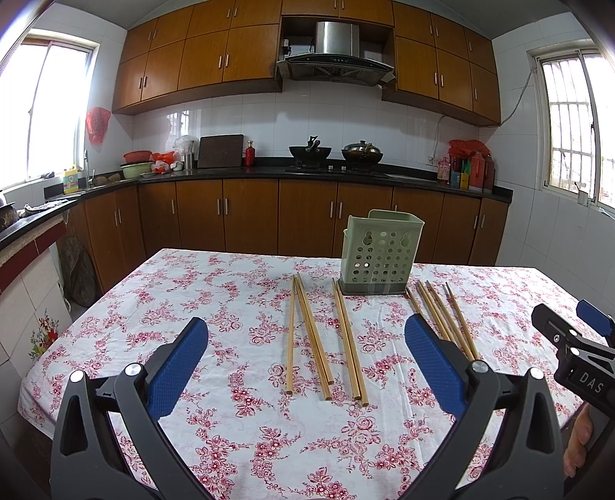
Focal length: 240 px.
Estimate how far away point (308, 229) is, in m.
1.58
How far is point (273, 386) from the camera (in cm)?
22.6
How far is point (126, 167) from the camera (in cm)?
160.7
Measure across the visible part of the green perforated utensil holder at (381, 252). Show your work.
Real span ≈ 15.2 cm
Opposite edges: (376, 294), (386, 211)
Apparent span = √((386 - 376)² + (294 - 211)²) = 84 px
